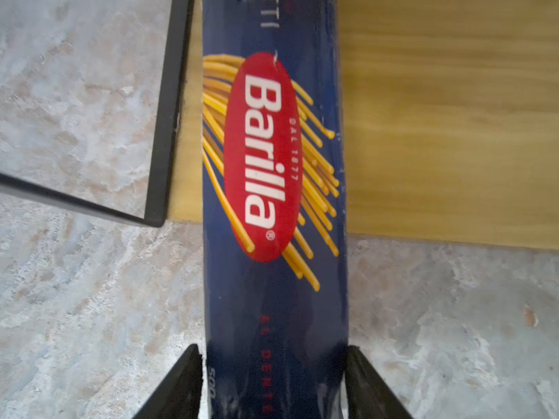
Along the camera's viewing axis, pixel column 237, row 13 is 9.4 centimetres out.
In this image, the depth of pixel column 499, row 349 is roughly 13.4 centimetres.
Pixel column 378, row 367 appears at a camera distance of 13.3 centimetres.
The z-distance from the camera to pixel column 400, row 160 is 14.8 centimetres.
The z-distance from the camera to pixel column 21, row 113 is 17.3 centimetres.
